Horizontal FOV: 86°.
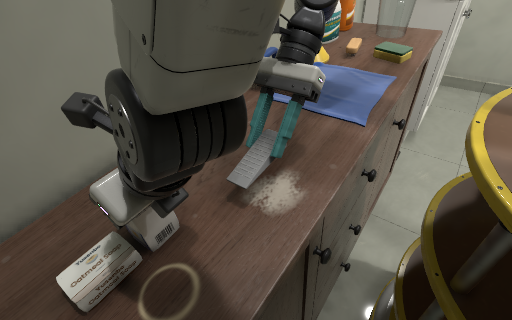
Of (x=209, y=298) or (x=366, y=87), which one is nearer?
(x=209, y=298)

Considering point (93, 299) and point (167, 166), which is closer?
point (167, 166)

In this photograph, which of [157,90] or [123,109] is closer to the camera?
[157,90]

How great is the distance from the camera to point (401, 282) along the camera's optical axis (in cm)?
69.9

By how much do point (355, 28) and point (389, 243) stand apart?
94.6 cm

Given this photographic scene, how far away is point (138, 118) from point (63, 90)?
0.434m

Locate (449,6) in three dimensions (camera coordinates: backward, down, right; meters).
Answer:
(-1.244, -0.697, 0.878)

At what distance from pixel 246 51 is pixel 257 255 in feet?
1.086

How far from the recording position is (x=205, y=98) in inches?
5.68

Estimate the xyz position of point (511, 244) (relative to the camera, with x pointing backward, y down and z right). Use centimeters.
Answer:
(-35.2, 10.9, 32.8)

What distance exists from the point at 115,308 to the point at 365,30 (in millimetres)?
1169

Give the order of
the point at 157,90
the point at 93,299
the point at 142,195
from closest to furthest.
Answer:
1. the point at 157,90
2. the point at 142,195
3. the point at 93,299

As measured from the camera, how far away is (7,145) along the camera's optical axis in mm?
434

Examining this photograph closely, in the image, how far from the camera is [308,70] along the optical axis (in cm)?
42.2

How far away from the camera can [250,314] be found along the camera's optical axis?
1.123ft

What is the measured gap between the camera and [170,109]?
0.138 metres

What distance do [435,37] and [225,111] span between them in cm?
108.6

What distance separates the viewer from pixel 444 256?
19.87 inches

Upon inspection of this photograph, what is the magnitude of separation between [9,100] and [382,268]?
1.310 meters

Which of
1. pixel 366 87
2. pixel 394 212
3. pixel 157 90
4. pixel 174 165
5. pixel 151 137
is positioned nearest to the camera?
pixel 157 90

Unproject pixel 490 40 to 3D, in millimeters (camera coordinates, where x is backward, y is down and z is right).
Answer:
(-1919, -837, 1642)

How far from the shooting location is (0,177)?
17.35 inches

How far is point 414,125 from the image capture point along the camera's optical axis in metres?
1.656
